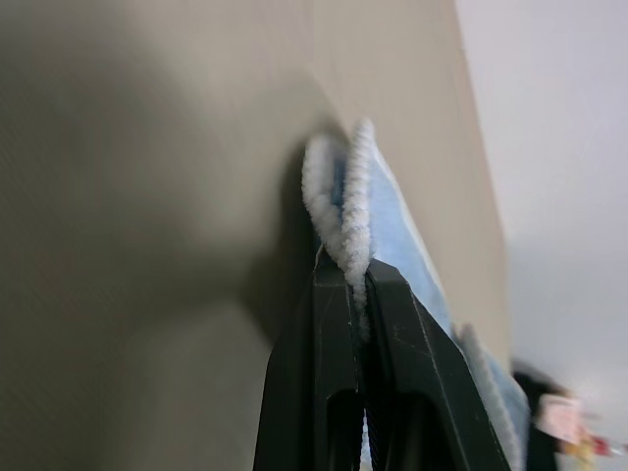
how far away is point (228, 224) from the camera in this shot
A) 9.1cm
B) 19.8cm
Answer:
A
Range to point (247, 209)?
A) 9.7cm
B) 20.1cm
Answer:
A
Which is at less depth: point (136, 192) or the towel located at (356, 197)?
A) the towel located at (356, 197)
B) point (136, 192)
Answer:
B
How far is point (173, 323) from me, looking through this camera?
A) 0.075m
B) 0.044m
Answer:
A
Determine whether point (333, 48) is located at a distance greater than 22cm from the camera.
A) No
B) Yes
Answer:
A
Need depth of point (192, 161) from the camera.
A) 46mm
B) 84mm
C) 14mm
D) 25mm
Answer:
B
